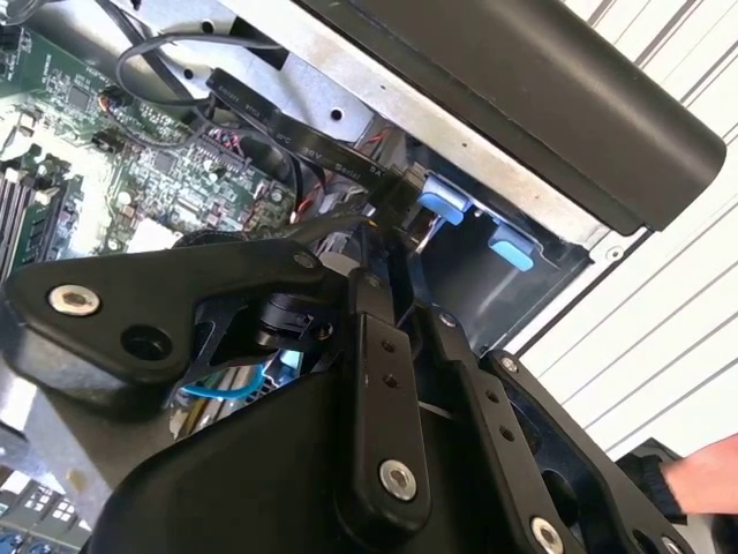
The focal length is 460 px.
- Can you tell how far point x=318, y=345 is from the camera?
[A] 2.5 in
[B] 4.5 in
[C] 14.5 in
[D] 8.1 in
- B
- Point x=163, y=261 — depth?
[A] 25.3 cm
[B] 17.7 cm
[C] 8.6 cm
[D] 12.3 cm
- C
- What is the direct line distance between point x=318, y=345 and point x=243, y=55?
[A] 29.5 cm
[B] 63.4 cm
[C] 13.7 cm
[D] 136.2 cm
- C
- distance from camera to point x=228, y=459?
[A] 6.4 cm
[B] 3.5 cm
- A
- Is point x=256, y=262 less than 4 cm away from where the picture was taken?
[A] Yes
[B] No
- B
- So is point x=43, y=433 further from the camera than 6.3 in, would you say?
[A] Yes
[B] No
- B
